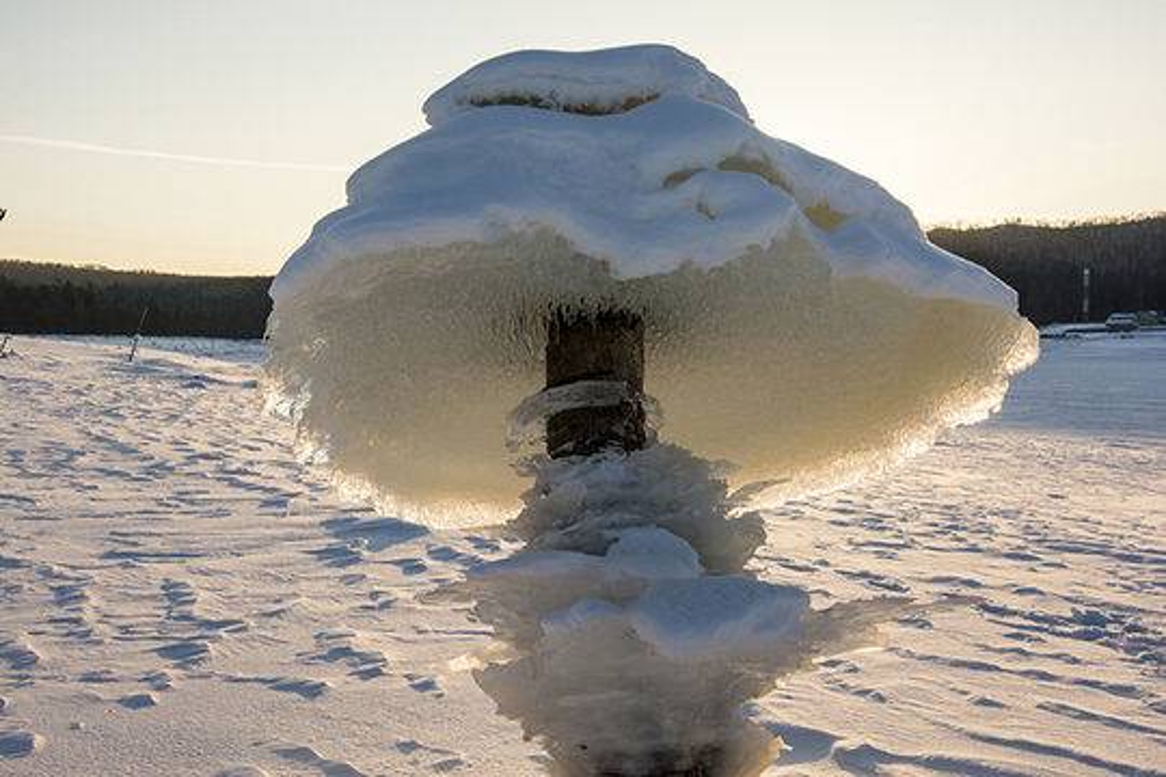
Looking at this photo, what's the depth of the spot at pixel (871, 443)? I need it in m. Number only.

3.89

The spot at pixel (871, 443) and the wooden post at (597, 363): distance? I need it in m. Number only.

0.92

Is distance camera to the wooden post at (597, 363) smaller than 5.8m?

yes

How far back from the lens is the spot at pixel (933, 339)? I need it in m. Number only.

3.53

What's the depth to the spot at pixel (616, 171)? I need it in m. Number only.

3.13

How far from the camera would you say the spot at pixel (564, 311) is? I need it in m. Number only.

3.36

